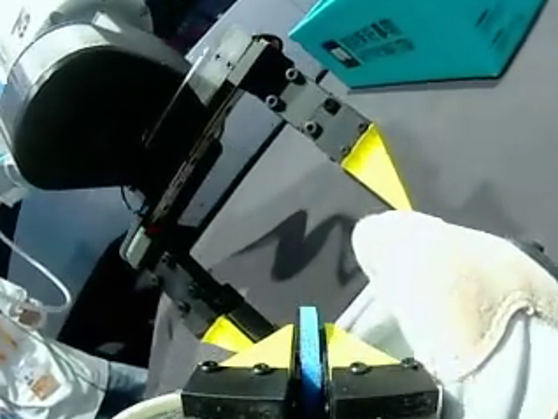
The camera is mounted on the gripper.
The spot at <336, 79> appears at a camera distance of 73.7 centimetres.
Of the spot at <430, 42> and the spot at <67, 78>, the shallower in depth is the spot at <67, 78>.
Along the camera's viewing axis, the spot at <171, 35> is 233.1 centimetres out.
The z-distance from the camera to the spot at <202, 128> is 16.6 centimetres.
